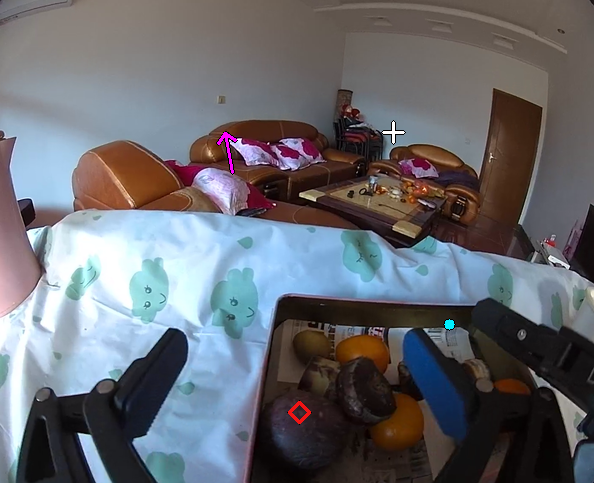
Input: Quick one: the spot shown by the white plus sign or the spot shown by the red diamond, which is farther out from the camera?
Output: spot shown by the white plus sign
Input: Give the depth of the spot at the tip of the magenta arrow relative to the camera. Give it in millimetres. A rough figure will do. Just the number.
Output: 2436
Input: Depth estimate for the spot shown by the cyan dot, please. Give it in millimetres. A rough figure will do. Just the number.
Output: 210
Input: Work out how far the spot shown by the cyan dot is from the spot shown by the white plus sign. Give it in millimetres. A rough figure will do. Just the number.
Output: 4374
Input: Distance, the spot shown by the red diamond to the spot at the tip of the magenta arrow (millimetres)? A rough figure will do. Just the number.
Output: 2722
